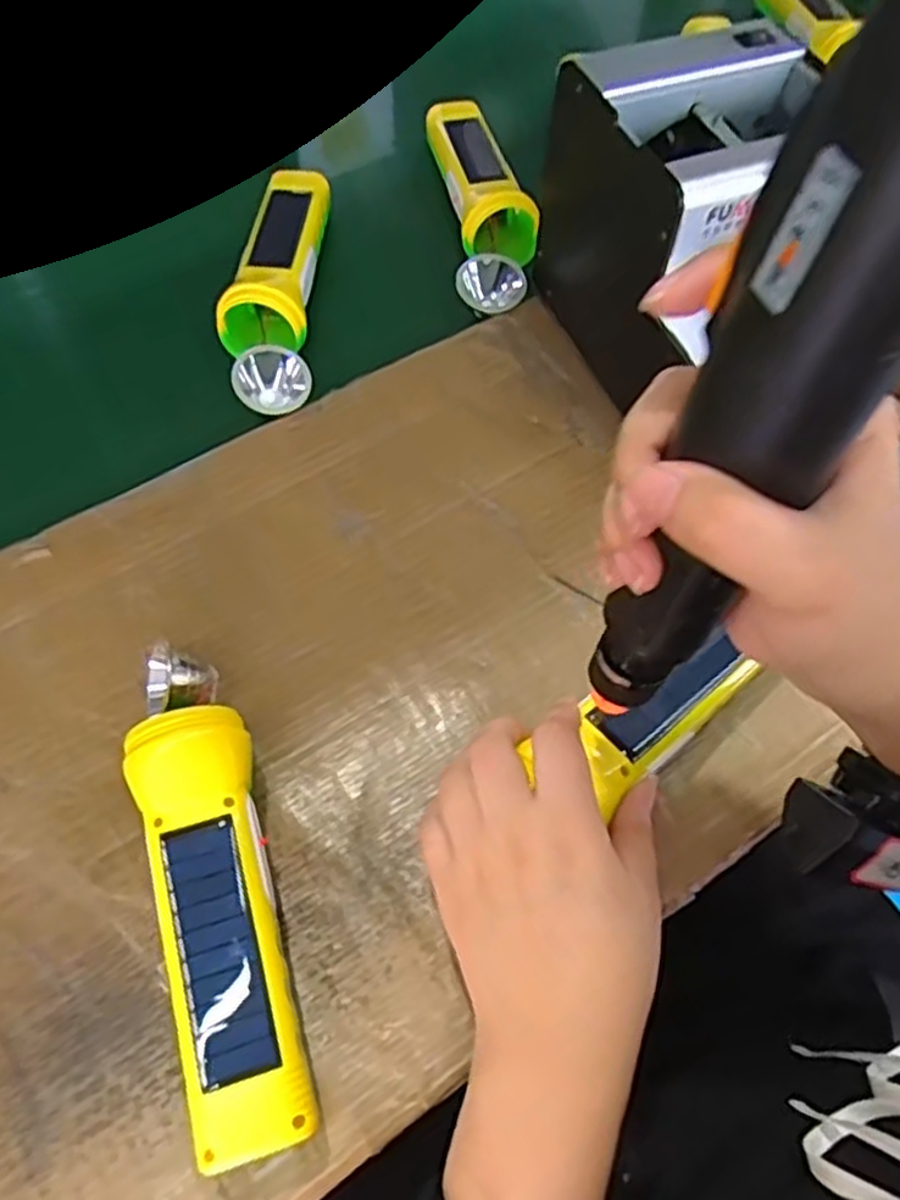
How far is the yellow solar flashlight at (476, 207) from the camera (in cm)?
57.2
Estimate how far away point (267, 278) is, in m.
0.503
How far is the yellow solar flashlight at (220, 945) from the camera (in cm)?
33.3
